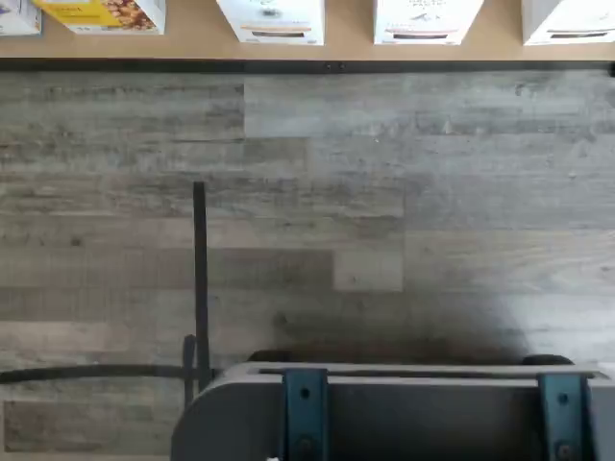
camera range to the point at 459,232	0.872 m
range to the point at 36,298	0.924 m
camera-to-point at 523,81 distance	0.867 m
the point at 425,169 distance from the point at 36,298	0.640 m
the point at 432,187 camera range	0.875 m
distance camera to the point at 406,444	0.551 m
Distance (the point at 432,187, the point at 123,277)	0.499 m
